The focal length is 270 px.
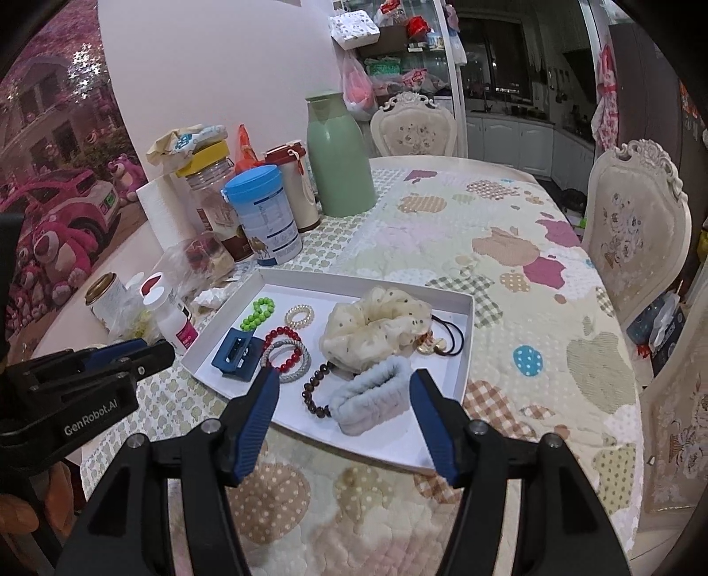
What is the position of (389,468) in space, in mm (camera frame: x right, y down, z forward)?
(44, 152, 212)

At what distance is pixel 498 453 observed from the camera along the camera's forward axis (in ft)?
0.204

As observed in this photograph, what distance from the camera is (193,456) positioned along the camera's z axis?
0.062 m

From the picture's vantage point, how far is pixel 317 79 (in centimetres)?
92.8

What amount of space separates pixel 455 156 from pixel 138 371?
1681 mm

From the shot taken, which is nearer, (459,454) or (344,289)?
(459,454)

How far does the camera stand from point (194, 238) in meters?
0.465

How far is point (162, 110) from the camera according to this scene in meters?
0.397

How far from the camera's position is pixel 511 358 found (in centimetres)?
25.9

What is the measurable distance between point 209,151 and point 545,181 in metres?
3.357

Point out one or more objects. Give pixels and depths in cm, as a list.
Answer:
- patterned cloth (508, 247): 39.7 cm
- pale blue scrunchie (371, 394): 22.4 cm
- cream scrunchie (376, 328): 27.6 cm

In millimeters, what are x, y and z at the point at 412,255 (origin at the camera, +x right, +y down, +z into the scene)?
(117, -77, 432)

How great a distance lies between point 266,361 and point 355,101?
4.584 feet

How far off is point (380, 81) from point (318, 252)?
1.417 m

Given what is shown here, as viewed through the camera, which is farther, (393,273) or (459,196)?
(459,196)

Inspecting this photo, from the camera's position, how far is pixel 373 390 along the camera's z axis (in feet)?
0.740

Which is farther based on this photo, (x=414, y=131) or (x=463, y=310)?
(x=414, y=131)

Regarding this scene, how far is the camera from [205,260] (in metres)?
0.467
